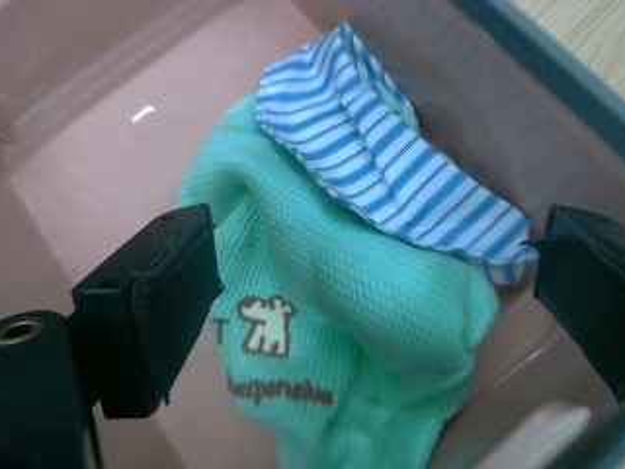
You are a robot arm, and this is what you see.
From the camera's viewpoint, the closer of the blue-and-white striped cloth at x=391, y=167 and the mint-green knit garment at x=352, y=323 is the mint-green knit garment.
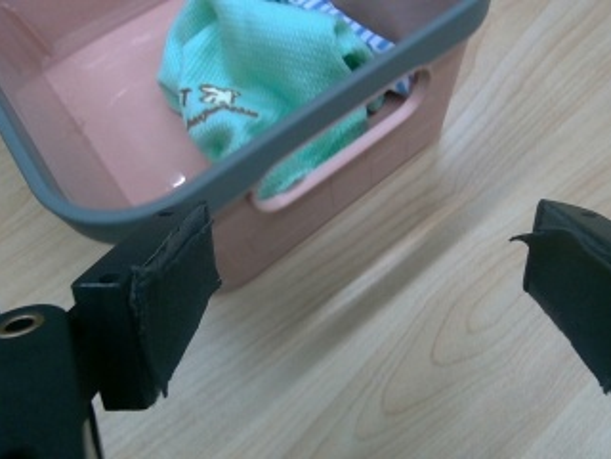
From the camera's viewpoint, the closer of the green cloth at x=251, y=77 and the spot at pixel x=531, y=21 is the green cloth at x=251, y=77.
